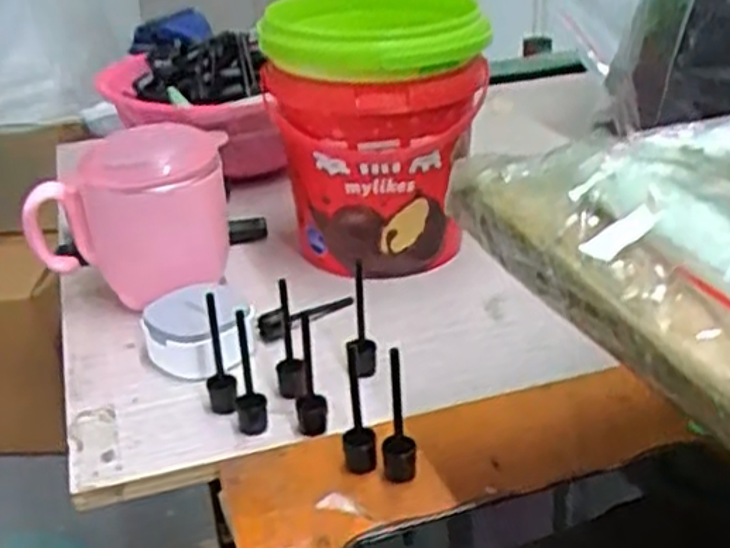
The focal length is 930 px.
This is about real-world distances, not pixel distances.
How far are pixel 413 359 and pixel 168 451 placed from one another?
0.433 feet

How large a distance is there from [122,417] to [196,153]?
0.494ft

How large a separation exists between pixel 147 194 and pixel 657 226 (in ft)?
0.991

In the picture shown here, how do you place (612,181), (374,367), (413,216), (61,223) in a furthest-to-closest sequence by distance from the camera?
(61,223) > (413,216) > (374,367) > (612,181)

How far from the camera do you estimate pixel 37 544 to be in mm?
1342

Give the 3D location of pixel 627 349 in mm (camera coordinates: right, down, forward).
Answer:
(75, 22, 265)

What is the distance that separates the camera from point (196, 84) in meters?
0.709

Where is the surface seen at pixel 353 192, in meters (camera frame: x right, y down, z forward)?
(-0.007, -0.047, 0.544)

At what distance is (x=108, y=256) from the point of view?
0.587 metres

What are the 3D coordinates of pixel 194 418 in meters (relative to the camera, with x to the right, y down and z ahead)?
(-0.084, 0.071, 0.463)

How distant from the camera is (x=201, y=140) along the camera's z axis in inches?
20.85

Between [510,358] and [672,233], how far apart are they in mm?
230

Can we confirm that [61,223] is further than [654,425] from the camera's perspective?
Yes

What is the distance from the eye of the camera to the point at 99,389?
483mm

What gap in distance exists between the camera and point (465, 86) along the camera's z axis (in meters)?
0.528

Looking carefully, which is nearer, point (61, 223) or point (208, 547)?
point (61, 223)

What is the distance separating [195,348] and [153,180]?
0.095 meters

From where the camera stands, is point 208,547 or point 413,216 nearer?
point 413,216

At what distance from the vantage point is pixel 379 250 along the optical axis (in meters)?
0.548

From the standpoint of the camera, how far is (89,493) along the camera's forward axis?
41.5cm

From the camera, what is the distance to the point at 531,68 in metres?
0.994

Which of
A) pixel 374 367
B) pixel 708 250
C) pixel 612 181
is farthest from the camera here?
pixel 374 367

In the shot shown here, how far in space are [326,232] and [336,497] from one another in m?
0.204
